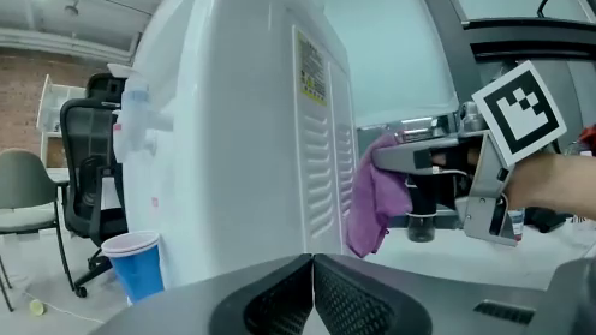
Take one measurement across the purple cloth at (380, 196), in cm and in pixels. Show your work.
Actual size: about 6.8 cm
Edge pixels: (352, 192), (409, 200)
Apparent size = sqrt((409 - 352)^2 + (200 - 192)^2) = 58 px
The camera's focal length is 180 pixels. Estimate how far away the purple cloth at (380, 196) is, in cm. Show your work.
Depth = focal length * actual size / apparent size = 180 * 6.8 / 58 = 21.1 cm
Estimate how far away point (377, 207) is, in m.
0.20
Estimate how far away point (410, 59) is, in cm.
59.0
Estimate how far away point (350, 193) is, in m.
0.25
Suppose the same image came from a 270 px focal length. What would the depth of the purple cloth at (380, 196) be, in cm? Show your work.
Depth = focal length * actual size / apparent size = 270 * 6.8 / 58 = 31.7 cm
